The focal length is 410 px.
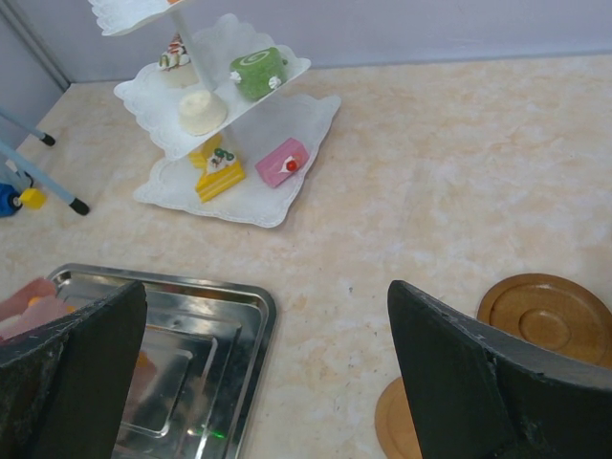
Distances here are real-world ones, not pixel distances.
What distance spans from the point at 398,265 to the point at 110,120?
619 mm

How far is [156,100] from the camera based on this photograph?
507 millimetres

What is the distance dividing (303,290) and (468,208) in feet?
0.684

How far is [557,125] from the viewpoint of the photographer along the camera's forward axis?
0.523 metres

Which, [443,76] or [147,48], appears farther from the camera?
[147,48]

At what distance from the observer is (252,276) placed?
490mm

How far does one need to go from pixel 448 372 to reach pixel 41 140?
2.820 ft

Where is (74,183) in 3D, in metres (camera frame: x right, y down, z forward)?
(-0.397, -0.079, 0.678)

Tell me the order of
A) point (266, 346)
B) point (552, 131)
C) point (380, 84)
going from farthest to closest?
1. point (380, 84)
2. point (552, 131)
3. point (266, 346)

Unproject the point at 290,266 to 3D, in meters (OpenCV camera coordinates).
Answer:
(-0.019, 0.043, 0.487)

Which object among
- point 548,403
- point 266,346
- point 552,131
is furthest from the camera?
point 552,131

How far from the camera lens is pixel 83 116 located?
0.802 metres

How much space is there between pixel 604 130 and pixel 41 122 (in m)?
0.968

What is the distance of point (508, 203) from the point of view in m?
0.475

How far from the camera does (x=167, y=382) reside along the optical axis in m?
0.433

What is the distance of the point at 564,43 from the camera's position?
607 millimetres

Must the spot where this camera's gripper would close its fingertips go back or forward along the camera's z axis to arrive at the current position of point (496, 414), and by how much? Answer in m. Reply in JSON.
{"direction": "back", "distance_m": 0.068}

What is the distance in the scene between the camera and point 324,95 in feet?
2.166

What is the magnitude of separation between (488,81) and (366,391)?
0.459m

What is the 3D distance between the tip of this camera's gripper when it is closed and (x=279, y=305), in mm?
319

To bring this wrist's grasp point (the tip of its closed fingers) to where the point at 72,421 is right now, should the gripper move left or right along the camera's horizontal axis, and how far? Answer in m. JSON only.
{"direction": "left", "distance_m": 0.038}

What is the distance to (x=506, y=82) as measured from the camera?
588 mm

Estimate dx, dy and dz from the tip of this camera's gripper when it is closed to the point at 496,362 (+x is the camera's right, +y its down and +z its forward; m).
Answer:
(0.051, 0.004, -0.066)

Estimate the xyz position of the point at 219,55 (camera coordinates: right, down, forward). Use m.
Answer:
(-0.110, -0.220, 0.517)

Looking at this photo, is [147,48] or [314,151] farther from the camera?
[147,48]

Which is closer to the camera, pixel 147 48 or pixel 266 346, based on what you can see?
pixel 266 346

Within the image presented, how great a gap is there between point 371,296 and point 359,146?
0.229 m
